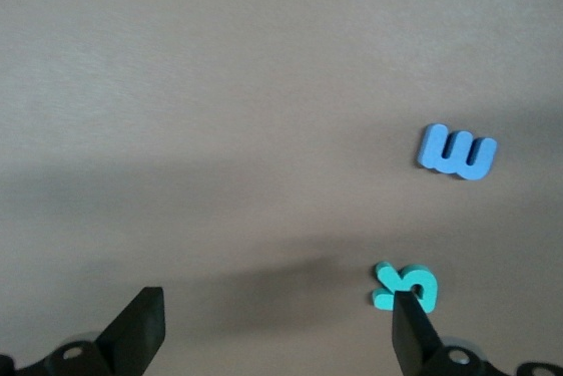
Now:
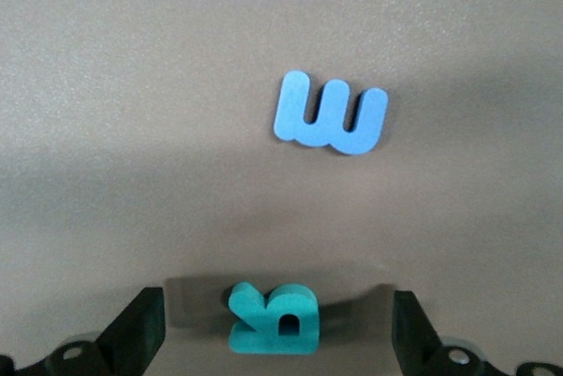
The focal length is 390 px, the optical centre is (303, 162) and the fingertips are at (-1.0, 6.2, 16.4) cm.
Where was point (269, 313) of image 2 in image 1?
[404, 283]
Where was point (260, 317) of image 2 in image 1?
[398, 285]
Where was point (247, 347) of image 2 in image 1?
[385, 305]
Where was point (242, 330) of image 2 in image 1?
[384, 293]
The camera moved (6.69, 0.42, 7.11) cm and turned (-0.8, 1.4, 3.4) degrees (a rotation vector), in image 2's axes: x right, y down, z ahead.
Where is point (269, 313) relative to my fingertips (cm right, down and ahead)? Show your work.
In image 1: (404, 283)
Lens distortion: small
Corrected for the turn = (404, 283) rotated by (0.8, -1.4, -3.4) degrees = (400, 270)
Disparity in x = 400 - 269 = 131 px
Pixels from centre = 400 - 303 = 97 px
Depth = (focal length * move right - pixels from centre * move ahead) / disparity = (390 * 6.69 - 97 * 7.11) / 131 = (2609.1 - 689.67) / 131 = 1919.43 / 131 = 14.7 cm
Right of the camera = (x - centre x) * depth / focal length = (269 - 303) * 14.7 / 390 = -1.3 cm
Down from the camera = (y - centre y) * depth / focal length = (313 - 162) * 14.7 / 390 = 5.7 cm
Offset = (right, down, depth) - fingertips = (-1.3, 5.7, 14.7) - (-1.0, 6.2, 16.4) = (-0.3, -0.5, -1.7) cm
Between the fingers? yes
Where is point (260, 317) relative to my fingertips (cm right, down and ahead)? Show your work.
In image 1: (398, 285)
Lens distortion: small
Corrected for the turn = (398, 285) rotated by (0.8, -1.4, -3.4) degrees = (394, 273)
Disparity in x = 394 - 260 = 134 px
Pixels from centre = 394 - 303 = 91 px
Depth = (focal length * move right - pixels from centre * move ahead) / disparity = (390 * 6.69 - 91 * 7.11) / 134 = (2609.1 - 647.01) / 134 = 1962.09 / 134 = 14.6 cm
Right of the camera = (x - centre x) * depth / focal length = (260 - 303) * 14.6 / 390 = -1.6 cm
Down from the camera = (y - centre y) * depth / focal length = (317 - 162) * 14.6 / 390 = 5.8 cm
Offset = (right, down, depth) - fingertips = (-1.6, 5.8, 14.6) - (-1.0, 6.2, 16.4) = (-0.6, -0.4, -1.8) cm
Between the fingers? yes
